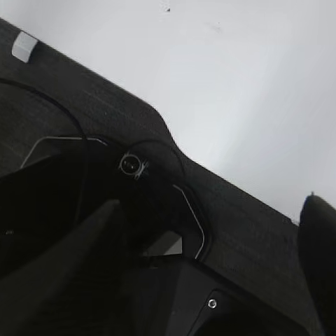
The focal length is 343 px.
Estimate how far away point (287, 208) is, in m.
0.297
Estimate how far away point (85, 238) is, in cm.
9.1
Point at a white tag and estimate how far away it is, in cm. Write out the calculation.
Pixel: (22, 46)
Edges: (14, 42), (32, 51)
Size in pixels = sqrt((32 - 14)^2 + (51 - 42)^2) = 20 px
Physical size: about 6.1 cm
Depth = focal length * physical size / size in pixels = 343 * 6.1 / 20 = 104.6 cm
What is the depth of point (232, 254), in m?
1.063
